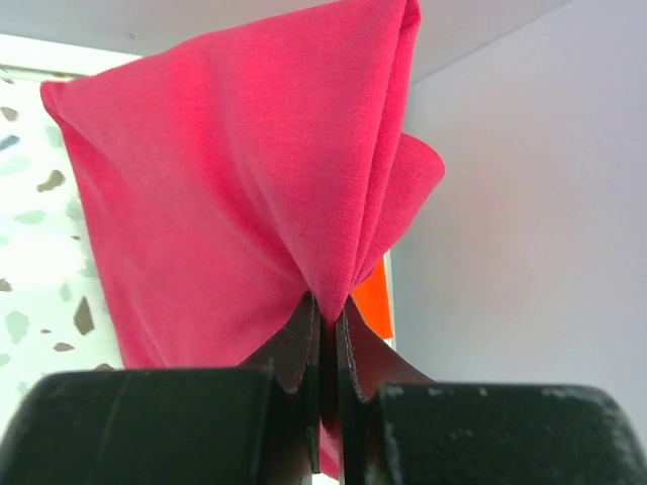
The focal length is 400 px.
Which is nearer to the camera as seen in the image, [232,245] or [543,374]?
[543,374]

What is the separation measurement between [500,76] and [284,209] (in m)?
0.293

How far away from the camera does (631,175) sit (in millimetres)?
264

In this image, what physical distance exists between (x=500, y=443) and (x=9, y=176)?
330 mm

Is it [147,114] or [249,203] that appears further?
[147,114]

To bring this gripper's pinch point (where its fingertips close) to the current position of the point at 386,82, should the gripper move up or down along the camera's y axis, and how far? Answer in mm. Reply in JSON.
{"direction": "up", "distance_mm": 76}

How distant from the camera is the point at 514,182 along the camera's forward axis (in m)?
0.337

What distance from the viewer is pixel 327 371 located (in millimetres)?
91

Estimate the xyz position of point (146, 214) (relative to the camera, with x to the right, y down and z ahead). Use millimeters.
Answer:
(-101, -19, 216)

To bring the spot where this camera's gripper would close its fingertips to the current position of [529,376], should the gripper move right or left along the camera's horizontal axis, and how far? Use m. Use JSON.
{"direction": "right", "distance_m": 0.018}

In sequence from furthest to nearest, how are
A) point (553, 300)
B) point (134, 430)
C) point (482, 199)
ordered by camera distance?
point (482, 199) > point (553, 300) > point (134, 430)

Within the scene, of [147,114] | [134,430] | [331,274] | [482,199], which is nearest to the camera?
[134,430]

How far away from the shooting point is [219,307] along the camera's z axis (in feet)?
0.597

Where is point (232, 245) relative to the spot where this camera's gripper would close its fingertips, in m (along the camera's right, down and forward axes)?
(-0.041, -0.019, 0.022)

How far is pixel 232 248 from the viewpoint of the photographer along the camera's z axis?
17.2 cm

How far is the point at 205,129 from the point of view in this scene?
0.173 metres

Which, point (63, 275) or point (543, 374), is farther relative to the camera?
point (63, 275)

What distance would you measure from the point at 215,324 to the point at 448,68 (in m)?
0.338

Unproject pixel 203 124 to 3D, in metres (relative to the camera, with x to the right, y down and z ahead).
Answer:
(-0.056, -0.054, 0.174)

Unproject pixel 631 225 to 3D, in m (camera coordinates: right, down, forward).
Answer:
(0.203, -0.015, 0.266)

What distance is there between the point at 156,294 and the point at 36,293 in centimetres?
11.4

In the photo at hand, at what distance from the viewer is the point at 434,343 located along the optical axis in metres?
0.425

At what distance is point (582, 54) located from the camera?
0.932 feet

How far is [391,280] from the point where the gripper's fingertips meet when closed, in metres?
0.331

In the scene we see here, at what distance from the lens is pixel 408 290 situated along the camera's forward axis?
45.2 centimetres

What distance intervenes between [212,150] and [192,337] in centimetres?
9.4

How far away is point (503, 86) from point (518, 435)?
37.0cm
